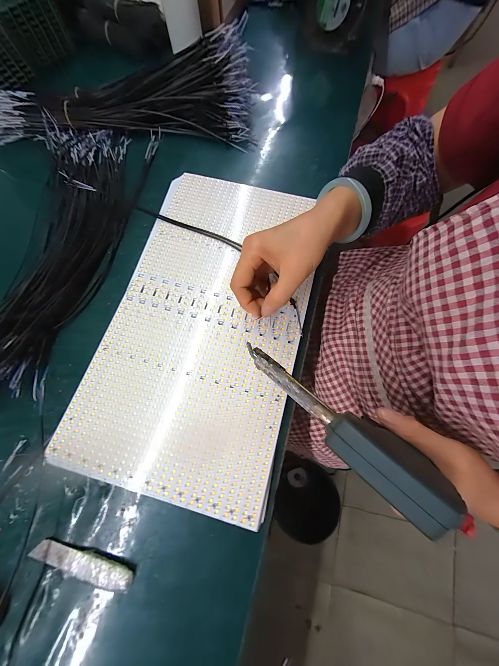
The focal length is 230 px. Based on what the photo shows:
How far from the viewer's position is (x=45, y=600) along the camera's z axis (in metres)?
0.22

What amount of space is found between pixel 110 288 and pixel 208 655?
16.09 inches

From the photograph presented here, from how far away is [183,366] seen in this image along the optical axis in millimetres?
273

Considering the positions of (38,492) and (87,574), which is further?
(38,492)

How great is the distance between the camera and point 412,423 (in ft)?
0.64

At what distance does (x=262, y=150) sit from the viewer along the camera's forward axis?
0.41m

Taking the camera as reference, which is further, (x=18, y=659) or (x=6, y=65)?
(x=6, y=65)

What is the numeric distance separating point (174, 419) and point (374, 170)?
35.2 centimetres

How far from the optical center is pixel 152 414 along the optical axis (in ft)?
0.84

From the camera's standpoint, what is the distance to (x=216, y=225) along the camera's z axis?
0.34m

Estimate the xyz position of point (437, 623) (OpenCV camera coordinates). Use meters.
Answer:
(0.654, 1.011, 0.802)

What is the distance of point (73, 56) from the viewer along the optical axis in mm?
502

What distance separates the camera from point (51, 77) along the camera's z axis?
487mm

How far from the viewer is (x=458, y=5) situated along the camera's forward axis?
74.0cm

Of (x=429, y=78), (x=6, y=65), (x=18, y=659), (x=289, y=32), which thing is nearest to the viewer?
(x=18, y=659)

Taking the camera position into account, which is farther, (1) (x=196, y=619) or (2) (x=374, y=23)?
(2) (x=374, y=23)

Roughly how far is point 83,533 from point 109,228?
38.6cm

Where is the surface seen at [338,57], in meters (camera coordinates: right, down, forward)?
(0.183, -0.569, 0.476)

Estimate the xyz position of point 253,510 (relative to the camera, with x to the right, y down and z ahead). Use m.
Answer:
(0.004, 0.177, 0.229)

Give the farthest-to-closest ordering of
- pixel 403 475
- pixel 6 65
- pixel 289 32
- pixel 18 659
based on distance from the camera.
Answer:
pixel 289 32
pixel 6 65
pixel 18 659
pixel 403 475

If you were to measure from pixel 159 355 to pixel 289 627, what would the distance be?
1017 millimetres

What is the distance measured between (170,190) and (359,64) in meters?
0.49

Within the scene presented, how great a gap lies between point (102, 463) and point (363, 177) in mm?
420
